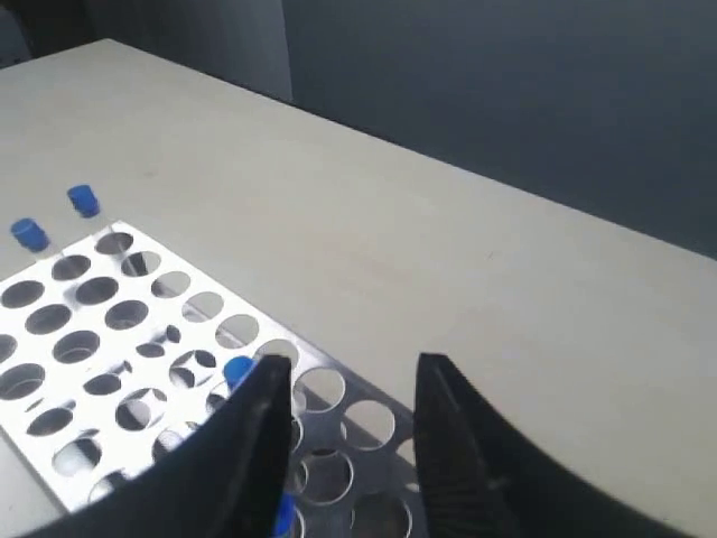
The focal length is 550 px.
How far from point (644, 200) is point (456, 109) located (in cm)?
30.3

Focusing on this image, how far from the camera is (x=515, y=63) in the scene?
0.757 m

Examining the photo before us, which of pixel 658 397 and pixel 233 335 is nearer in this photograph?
pixel 233 335

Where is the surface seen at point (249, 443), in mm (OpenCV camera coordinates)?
(-16, 29, 81)

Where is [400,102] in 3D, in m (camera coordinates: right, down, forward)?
(0.074, -0.246, 0.948)

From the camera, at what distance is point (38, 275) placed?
0.966 feet

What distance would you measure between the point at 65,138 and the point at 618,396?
1.913 ft

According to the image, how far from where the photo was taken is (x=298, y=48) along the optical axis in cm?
107.4

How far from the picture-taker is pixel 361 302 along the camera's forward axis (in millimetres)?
395

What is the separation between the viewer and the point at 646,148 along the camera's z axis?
2.265 ft

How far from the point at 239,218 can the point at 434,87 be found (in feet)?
1.673

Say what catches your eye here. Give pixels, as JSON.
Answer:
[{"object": "blue cap", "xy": [236, 370]}]

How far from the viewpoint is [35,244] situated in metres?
0.275

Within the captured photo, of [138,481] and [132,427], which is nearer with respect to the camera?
[138,481]

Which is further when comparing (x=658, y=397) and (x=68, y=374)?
(x=658, y=397)

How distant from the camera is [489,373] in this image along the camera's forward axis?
0.344m

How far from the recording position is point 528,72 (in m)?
0.752

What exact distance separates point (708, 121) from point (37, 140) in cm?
74.3
